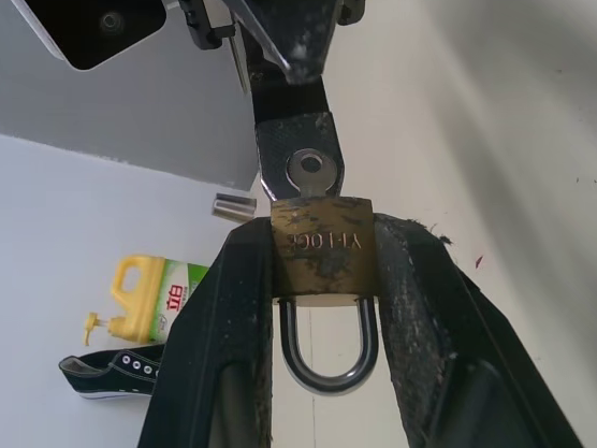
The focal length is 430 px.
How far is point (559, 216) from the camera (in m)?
0.169
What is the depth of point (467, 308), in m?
0.064
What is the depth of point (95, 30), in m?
0.148
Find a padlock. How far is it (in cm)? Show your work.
Location: (323, 233)
Endpoints: (323, 197), (328, 394)
Span in pixels = sqrt((328 - 323)^2 + (394 - 197)^2) = 197 px
True span: about 4.4 cm
Distance = focal length * true span / span in pixels = 430 * 4.4 / 197 = 9.6 cm
